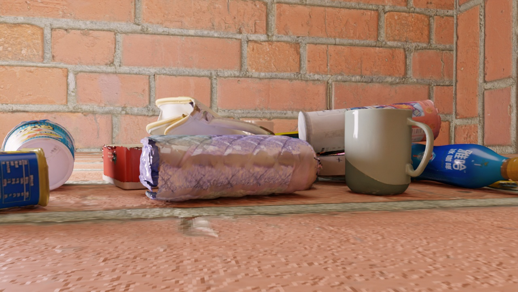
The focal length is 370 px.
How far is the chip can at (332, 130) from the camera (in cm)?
60.5
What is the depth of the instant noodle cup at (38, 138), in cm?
51.5
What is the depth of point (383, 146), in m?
0.435
